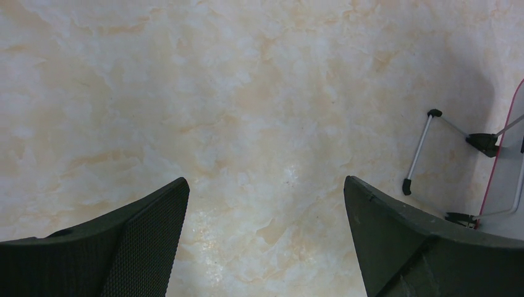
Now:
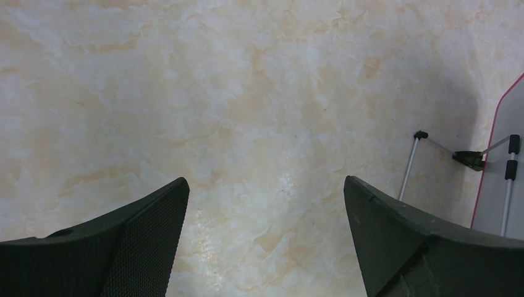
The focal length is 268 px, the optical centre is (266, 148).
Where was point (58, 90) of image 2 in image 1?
[64, 71]
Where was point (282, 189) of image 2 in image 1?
[287, 181]
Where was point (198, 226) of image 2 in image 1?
[200, 214]
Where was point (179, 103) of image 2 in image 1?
[185, 88]
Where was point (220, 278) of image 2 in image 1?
[221, 268]
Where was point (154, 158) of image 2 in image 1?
[158, 143]
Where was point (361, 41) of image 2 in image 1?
[372, 34]
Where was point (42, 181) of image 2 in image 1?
[45, 161]
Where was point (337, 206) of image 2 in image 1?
[343, 201]
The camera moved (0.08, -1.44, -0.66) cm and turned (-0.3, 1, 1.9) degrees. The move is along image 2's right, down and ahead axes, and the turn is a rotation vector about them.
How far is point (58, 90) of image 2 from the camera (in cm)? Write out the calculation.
In image 1: (64, 71)
Lens distortion: small
Without the rotation = (64, 71) rotated by (0.3, -1, -1.9) degrees = (54, 75)
Shift in y = 75 - 90 = -15 px
Pixels from centre = 75 - 148 = -73 px
Depth = (focal length * move down - pixels from centre * move ahead) / shift = (268 * (-1.44) - (-73) * (-0.66)) / (-15) = (-385.92 - 48.18) / (-15) = -434.1 / (-15) = 28.9 cm
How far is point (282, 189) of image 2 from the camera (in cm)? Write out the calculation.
In image 1: (287, 181)
Lens distortion: small
Without the rotation = (287, 181) rotated by (0.3, -1, -1.9) degrees = (283, 179)
Shift in y = 179 - 189 = -10 px
Pixels from centre = 179 - 148 = 31 px
Depth = (focal length * move down - pixels from centre * move ahead) / shift = (268 * (-1.44) - 31 * (-0.66)) / (-10) = (-385.92 - (-20.46)) / (-10) = -365.46 / (-10) = 36.5 cm
